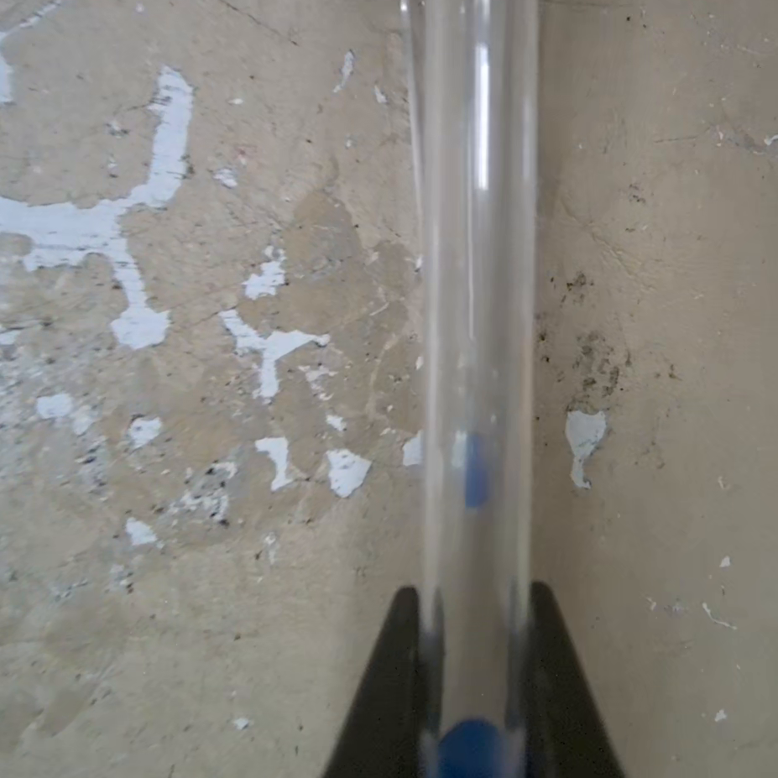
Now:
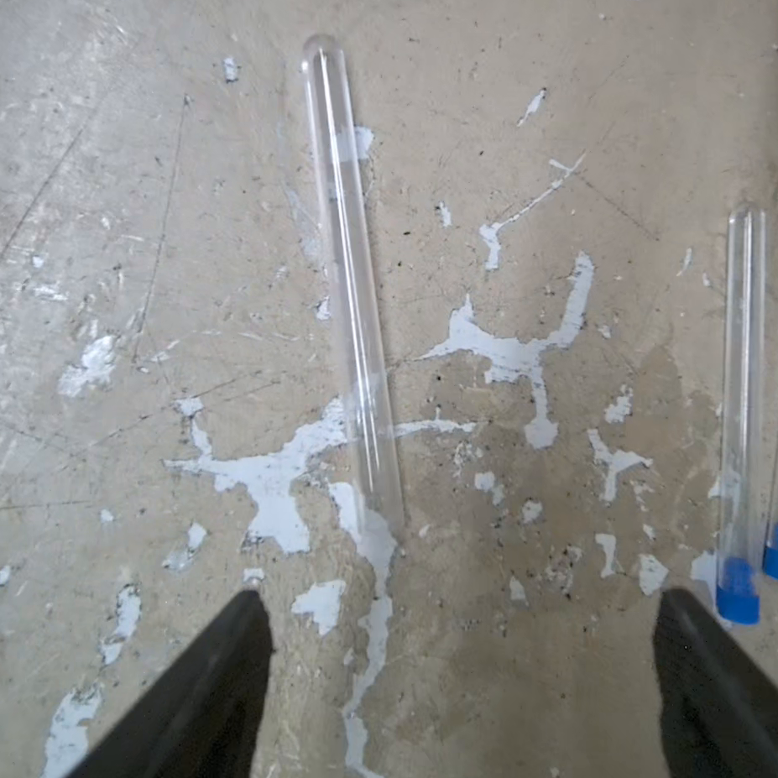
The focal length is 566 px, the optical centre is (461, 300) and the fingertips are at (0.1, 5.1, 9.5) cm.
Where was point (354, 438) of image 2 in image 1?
out of view
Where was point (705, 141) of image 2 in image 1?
out of view
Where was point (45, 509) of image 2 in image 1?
out of view
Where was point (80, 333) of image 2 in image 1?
out of view
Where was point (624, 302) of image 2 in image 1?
[253, 135]
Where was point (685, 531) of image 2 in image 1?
[389, 413]
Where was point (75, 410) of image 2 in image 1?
out of view
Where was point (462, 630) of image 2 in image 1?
[58, 600]
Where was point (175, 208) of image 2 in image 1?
out of view
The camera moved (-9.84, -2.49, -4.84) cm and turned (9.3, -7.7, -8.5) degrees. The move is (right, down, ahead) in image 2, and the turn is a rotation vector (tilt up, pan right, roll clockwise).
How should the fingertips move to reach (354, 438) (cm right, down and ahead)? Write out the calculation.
In image 1: out of view, so can't triangulate
Depth ≈ 18.8 cm
Right of the camera ≈ -3.6 cm
Down from the camera ≈ 4.3 cm
From the fingertips = (right, down, depth) - fingertips = (-3.6, 4.3, 18.8) - (0.1, 5.1, 9.5) = (-3.7, -0.8, 9.3) cm
Is that point where the fingertips would close? no
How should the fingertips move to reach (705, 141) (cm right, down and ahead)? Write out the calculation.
In image 1: out of view, so can't triangulate
Depth ≈ 24.5 cm
Right of the camera ≈ 10.6 cm
Down from the camera ≈ -6.4 cm
From the fingertips = (right, down, depth) - fingertips = (10.6, -6.4, 24.5) - (0.1, 5.1, 9.5) = (10.5, -11.5, 15.0) cm
Is that point where the fingertips would close? no
